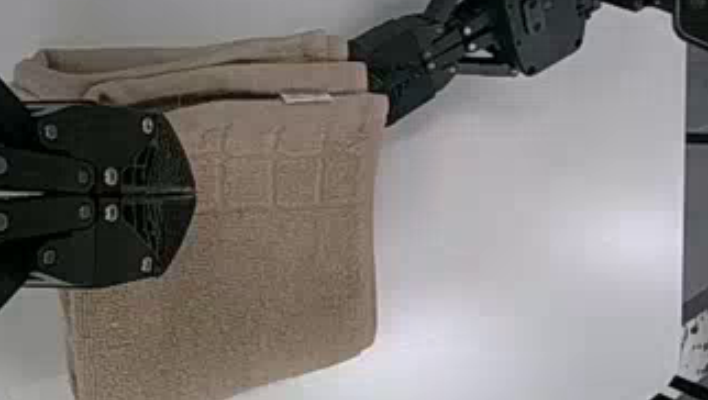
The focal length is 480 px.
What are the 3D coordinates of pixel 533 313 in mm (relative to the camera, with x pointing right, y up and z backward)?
(174, -110, -464)

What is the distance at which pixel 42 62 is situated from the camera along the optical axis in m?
0.22

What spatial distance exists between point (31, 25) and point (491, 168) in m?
0.33

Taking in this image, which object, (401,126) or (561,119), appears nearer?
(401,126)

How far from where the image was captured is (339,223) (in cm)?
29.0

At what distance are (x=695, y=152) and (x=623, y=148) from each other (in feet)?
7.70

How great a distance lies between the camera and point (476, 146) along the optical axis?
0.39 m

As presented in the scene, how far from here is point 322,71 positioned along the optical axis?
0.833ft

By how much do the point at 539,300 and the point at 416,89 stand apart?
0.28 meters

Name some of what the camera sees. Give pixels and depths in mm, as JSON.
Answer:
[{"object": "towel", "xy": [267, 249], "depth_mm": 273}]

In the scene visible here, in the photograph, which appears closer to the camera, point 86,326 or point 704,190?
point 86,326

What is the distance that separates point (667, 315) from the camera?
0.61 metres

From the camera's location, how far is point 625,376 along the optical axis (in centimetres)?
57.4

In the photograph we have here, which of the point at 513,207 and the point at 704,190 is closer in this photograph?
the point at 513,207

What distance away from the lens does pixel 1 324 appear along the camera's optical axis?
0.794 feet

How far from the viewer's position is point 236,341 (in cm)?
27.0

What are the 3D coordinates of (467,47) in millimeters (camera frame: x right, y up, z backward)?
(69, 93, -288)

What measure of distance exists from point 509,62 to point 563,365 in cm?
35.8
